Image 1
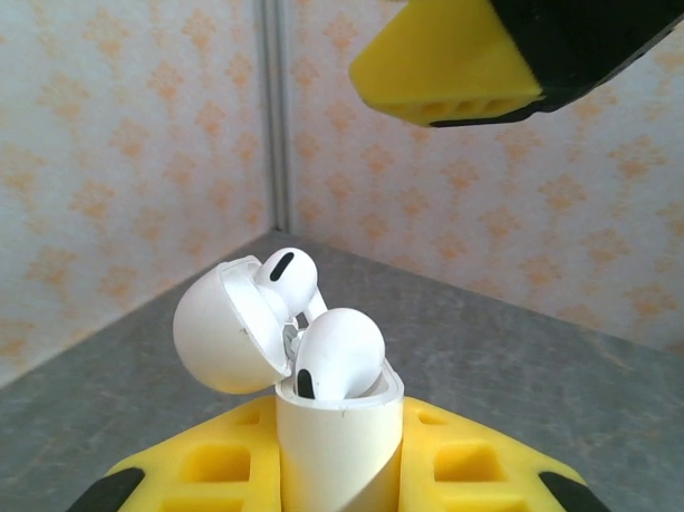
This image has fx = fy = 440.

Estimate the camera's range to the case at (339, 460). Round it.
Roughly 6cm.
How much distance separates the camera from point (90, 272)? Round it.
Roughly 57cm.
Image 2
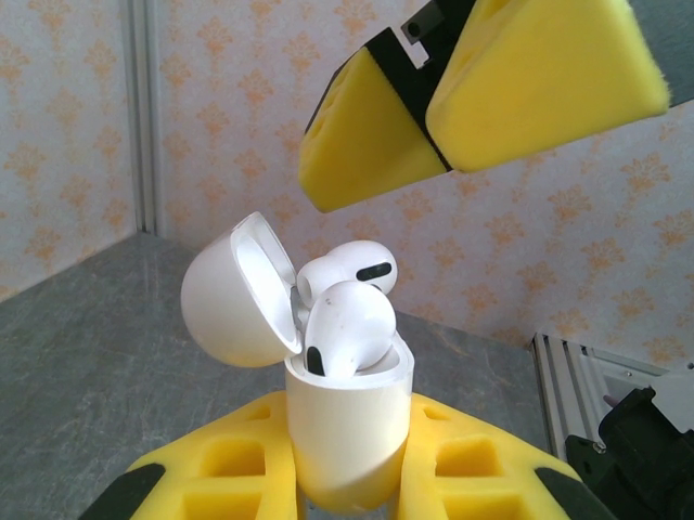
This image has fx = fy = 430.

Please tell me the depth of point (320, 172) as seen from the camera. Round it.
Roughly 14cm.
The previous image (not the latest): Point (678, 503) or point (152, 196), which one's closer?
Point (678, 503).
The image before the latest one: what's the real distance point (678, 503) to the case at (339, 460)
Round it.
Roughly 48cm.
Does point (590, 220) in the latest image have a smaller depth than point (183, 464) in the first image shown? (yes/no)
No.
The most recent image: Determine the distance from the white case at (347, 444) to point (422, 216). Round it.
Roughly 62cm.
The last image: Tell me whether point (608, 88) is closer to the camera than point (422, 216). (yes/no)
Yes.
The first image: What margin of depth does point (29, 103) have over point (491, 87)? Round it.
Roughly 32cm.
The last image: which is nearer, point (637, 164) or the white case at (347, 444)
The white case at (347, 444).
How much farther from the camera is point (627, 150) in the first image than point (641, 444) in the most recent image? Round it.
19cm.
